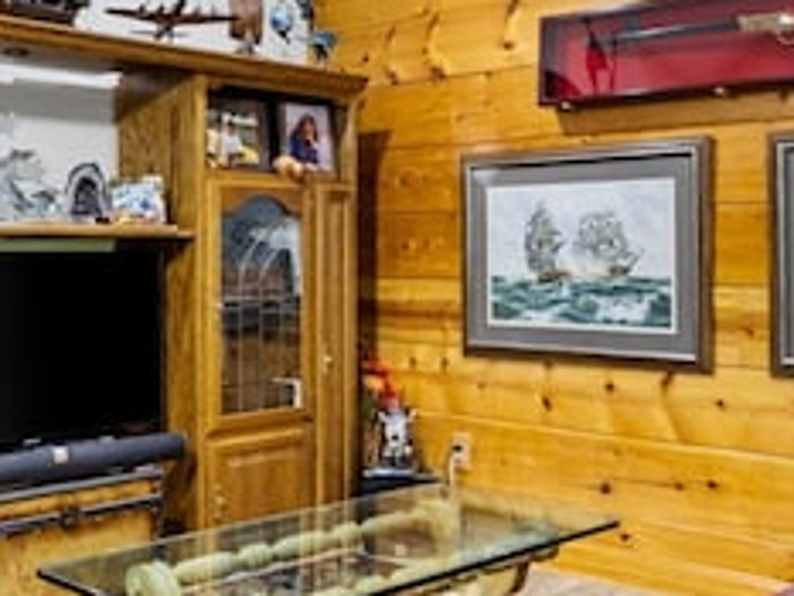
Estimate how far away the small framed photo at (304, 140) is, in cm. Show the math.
Endpoints: (317, 101), (317, 173)
Physical size ≈ 28.1 cm
Size in the image = 173 - 101 = 72 px
Focal length ≈ 1210 px
Depth = focal length * physical size / size in the image = 1210 * 28.1 / 72 = 472.2 cm
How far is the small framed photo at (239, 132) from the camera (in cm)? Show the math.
Endpoints: (239, 94), (239, 169)
Physical size ≈ 28.0 cm
Size in the image = 169 - 94 = 75 px
Depth = focal length * physical size / size in the image = 1210 * 28.0 / 75 = 451.7 cm
